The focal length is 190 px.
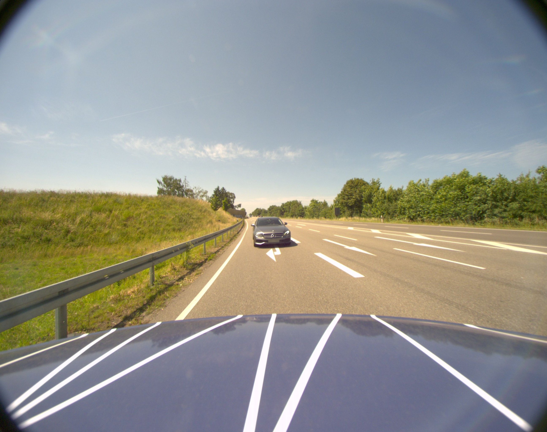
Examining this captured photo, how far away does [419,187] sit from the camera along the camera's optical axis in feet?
86.6

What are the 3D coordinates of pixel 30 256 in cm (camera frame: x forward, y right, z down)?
(1667, -2114, 334)

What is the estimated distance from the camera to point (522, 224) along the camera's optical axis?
15683 mm

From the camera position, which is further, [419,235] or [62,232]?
[62,232]

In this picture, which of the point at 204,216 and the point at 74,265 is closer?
the point at 74,265

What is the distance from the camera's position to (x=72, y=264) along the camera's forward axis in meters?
14.9

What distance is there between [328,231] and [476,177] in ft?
55.9

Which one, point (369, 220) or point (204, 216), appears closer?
point (369, 220)

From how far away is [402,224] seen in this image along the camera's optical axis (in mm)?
22826

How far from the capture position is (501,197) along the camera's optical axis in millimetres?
17223

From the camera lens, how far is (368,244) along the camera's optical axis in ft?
33.5

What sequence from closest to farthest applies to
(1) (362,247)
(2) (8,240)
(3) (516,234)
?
(1) (362,247) → (3) (516,234) → (2) (8,240)

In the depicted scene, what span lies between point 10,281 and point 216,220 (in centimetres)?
2849

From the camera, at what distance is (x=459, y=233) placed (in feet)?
43.9

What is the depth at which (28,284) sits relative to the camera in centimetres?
1047

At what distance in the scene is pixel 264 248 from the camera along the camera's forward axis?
32.0 feet

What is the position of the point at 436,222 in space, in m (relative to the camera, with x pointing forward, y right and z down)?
(22.28, 18.79, 0.53)

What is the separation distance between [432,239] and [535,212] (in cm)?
1154

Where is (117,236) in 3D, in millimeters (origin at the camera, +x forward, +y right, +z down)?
(21554, -17678, 2120)

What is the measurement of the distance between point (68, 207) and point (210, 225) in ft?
57.1

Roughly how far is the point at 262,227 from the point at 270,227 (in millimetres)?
942

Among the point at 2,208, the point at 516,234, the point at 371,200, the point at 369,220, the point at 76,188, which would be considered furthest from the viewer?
the point at 371,200

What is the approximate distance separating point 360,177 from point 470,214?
22991mm
